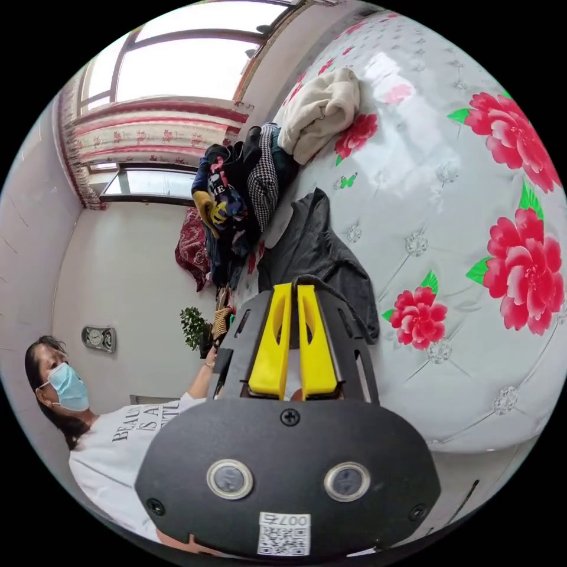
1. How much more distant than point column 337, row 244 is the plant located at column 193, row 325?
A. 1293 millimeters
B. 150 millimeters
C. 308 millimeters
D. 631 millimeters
A. 1293 millimeters
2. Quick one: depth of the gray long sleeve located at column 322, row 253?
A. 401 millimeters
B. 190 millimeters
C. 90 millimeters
A. 401 millimeters
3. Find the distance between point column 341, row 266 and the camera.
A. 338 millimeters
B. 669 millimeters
A. 338 millimeters
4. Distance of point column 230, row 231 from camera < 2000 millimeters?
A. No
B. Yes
B. Yes
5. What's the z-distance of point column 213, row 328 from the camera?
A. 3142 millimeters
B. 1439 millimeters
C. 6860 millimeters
B. 1439 millimeters
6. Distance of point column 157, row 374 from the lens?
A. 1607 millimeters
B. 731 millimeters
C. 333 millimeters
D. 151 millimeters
A. 1607 millimeters
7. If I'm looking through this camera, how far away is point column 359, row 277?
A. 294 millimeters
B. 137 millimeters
A. 294 millimeters
